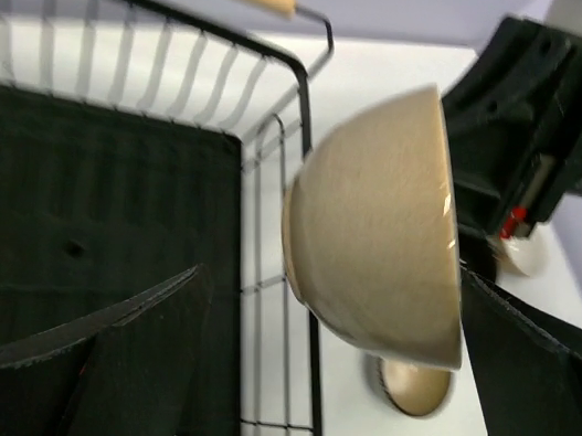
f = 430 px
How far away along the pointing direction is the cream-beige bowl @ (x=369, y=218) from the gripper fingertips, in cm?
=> 1.0
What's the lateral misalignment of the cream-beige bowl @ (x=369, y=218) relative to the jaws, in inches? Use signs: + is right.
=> 0.4
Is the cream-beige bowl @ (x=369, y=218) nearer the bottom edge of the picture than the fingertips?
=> no
